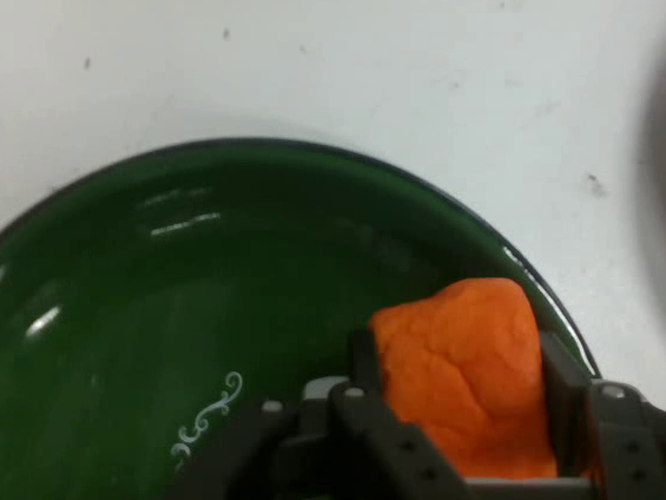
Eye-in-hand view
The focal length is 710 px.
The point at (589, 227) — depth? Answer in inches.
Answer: The depth is 10.9 in.
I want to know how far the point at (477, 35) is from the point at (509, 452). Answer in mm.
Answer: The distance is about 193 mm.
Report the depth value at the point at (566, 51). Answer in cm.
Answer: Around 29.7 cm.
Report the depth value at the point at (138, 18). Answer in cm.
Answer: 28.1 cm.
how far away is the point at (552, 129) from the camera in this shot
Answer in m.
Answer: Somewhere near 0.288 m.
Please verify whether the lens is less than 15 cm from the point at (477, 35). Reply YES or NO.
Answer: NO.
